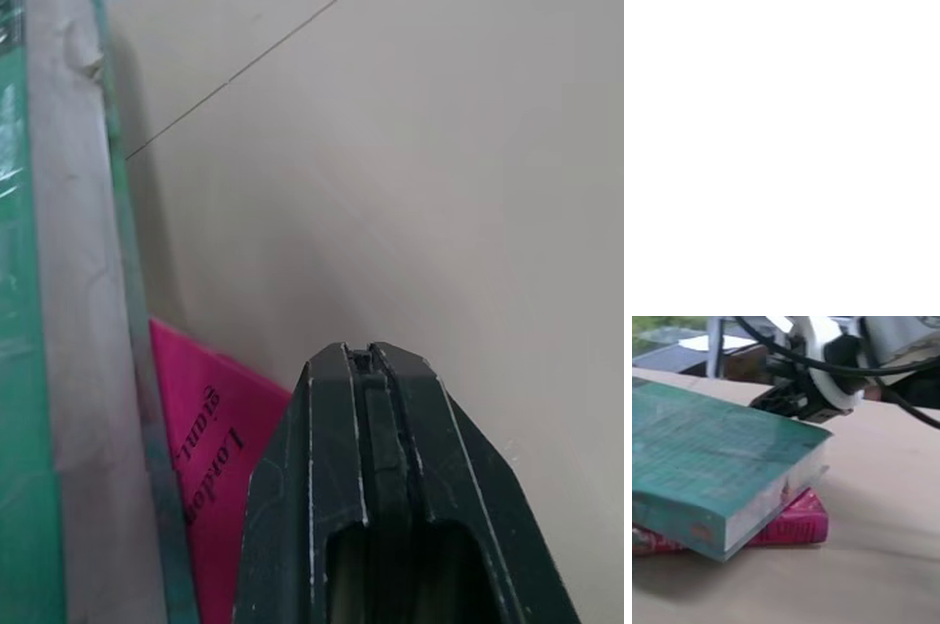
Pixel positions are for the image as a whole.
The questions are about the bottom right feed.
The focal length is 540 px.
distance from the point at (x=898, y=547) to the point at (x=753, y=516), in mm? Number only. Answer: 121
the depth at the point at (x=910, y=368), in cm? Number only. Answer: 40.0
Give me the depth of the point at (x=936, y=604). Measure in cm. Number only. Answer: 33.2
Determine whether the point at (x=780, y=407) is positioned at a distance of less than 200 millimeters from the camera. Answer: no
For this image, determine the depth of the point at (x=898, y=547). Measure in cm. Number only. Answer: 38.9
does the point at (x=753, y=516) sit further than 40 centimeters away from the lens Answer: no
